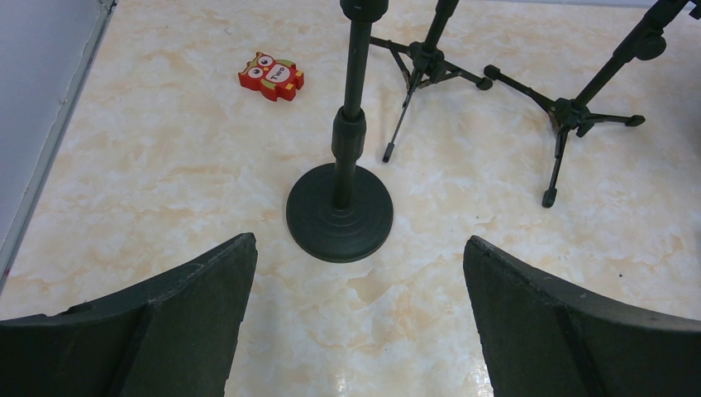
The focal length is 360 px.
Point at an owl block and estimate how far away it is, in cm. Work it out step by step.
Pixel: (271, 76)
Endpoints: (247, 64), (298, 89)
Apparent span = sqrt((298 - 247)^2 + (89 - 64)^2) = 57 px
Actual span ≈ 7.2 cm
Distance from the camera = focal length * actual span / apparent span = 360 * 7.2 / 57 = 45.5 cm
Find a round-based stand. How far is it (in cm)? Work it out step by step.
Pixel: (336, 235)
Endpoints: (286, 208), (393, 219)
Apparent span = sqrt((393 - 286)^2 + (219 - 208)^2) = 108 px
Actual span ≈ 10.9 cm
Distance from the camera = focal length * actual span / apparent span = 360 * 10.9 / 108 = 36.3 cm
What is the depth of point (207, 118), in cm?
41.9
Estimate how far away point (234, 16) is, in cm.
50.8
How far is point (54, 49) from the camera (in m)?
0.45
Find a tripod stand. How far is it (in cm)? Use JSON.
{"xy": [643, 45], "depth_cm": 31.9}
